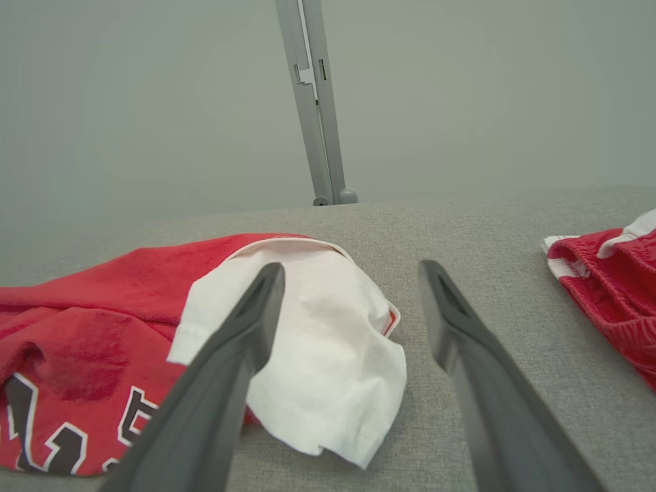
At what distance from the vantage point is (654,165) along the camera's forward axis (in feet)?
2.02

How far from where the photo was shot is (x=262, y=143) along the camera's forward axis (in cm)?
69.3

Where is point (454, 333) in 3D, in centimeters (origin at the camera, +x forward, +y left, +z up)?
(8.0, -3.0, -2.1)

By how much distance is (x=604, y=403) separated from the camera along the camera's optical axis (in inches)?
6.73

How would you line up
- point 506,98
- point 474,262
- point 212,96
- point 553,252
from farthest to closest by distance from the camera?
point 212,96, point 506,98, point 474,262, point 553,252

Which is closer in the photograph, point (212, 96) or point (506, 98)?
point (506, 98)

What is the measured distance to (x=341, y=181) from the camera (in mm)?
730

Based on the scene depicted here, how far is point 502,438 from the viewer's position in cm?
5.9

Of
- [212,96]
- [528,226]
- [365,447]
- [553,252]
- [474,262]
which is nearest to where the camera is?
[365,447]

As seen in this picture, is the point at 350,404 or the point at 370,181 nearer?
the point at 350,404

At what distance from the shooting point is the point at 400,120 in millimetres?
643

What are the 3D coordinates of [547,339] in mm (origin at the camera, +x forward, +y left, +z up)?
(208, -139, -59)

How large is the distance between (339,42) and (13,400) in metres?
0.63

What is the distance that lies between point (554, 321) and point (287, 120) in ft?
1.91

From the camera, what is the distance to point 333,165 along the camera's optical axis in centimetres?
71.2

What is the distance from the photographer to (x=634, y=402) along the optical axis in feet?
0.55

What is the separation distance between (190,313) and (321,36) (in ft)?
1.90

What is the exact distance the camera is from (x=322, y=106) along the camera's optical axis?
0.65 meters

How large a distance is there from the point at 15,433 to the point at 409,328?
9.84 inches

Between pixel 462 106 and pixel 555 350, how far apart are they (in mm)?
534

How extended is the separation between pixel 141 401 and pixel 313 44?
60.3 centimetres

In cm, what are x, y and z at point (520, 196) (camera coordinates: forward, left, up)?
(38.3, -22.3, 5.7)

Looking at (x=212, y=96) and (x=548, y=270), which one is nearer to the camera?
(x=548, y=270)
